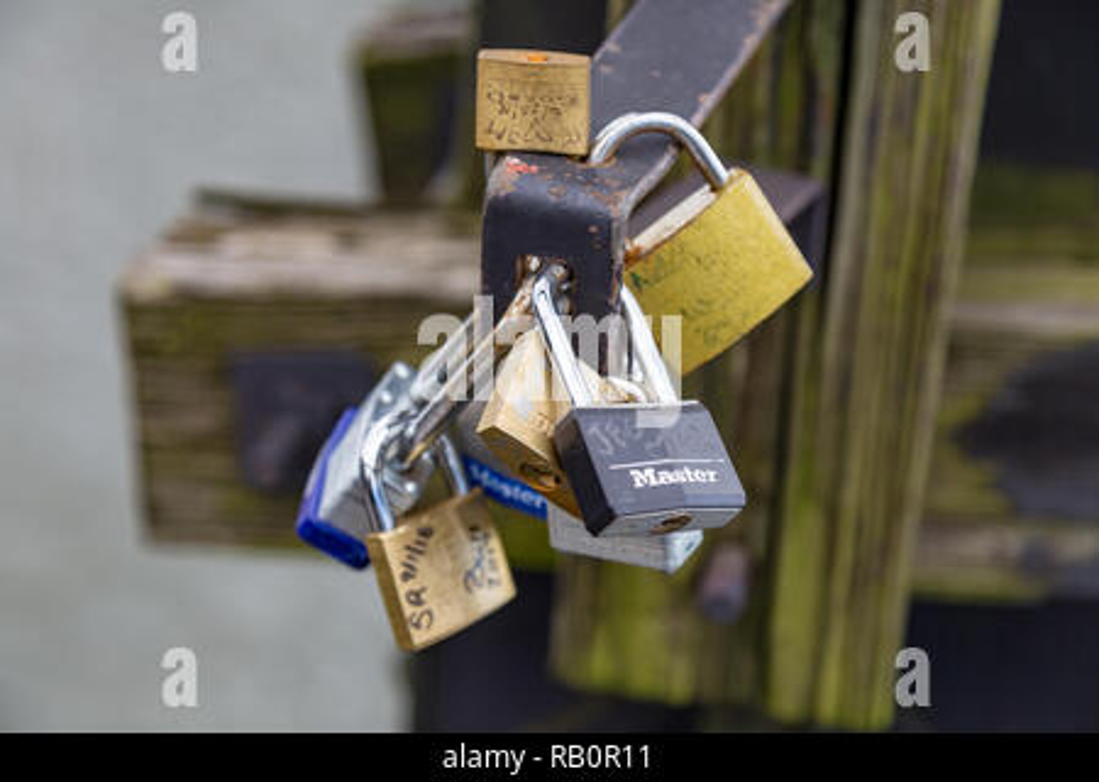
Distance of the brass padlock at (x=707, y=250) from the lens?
It's about 466 millimetres away.
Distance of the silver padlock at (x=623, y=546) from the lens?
It's about 471 millimetres away.
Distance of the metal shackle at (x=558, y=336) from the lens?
It's about 423 millimetres away.
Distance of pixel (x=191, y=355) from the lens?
It's about 579 millimetres away.
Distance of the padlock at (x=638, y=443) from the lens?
It's about 417 millimetres away.
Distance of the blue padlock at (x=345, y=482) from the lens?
It's about 488 millimetres away.
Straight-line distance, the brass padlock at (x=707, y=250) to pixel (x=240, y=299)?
Close to 170 millimetres.
